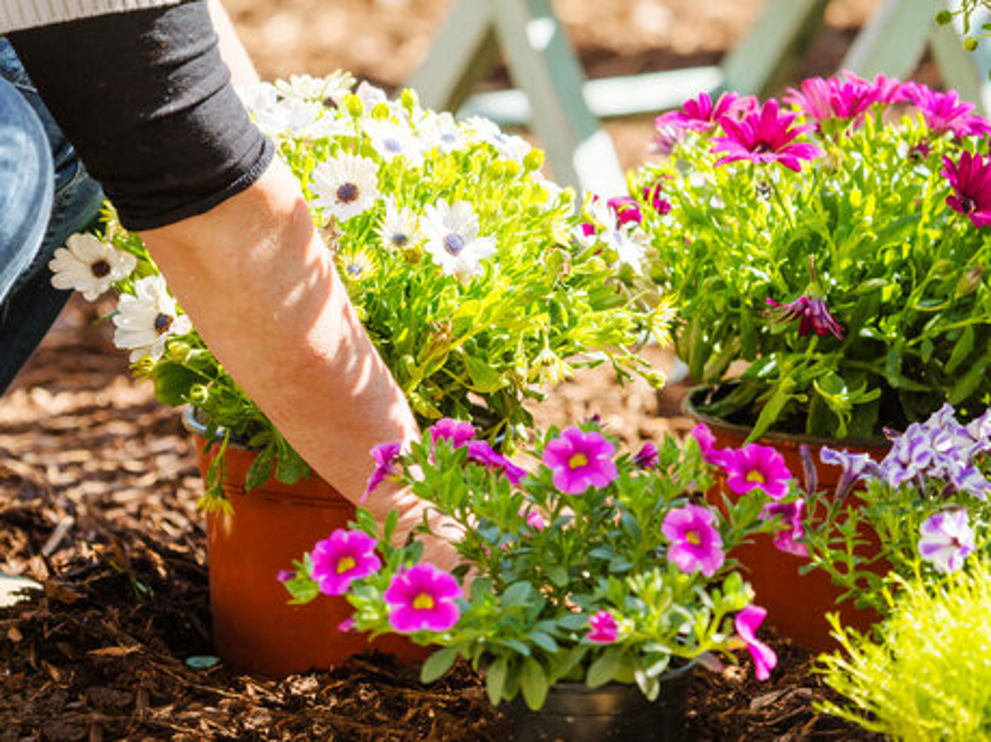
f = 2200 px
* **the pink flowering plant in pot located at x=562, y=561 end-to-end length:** 0.3 m.
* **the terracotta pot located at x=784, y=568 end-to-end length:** 0.2 m.
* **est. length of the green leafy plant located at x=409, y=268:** 0.4 m.
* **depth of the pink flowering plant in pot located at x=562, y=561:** 1.3 m.
